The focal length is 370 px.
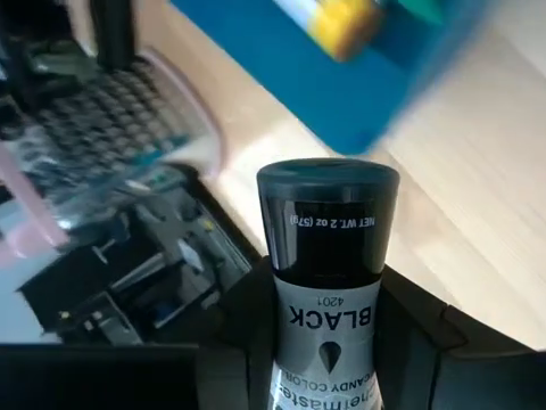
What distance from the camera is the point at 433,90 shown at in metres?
0.195

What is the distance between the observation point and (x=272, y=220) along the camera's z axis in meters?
0.079

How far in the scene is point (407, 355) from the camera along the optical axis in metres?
0.070

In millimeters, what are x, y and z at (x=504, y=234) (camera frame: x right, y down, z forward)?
(132, 17, 205)

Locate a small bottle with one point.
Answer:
[324,262]

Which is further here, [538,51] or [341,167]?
[538,51]

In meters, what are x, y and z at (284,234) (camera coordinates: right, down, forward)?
(0.003, 0.006, 0.077)

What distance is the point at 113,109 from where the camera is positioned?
365mm

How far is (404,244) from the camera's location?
27.2cm

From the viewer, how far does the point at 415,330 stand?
2.60 inches

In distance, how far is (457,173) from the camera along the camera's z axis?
209 mm

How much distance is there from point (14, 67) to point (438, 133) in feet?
7.677

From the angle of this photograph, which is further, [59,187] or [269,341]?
[59,187]

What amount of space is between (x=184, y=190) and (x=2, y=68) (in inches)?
82.25

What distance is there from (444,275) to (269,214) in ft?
0.725

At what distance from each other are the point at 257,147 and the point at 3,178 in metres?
0.222

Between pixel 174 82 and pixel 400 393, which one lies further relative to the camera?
pixel 174 82

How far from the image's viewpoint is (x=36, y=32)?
7.009ft
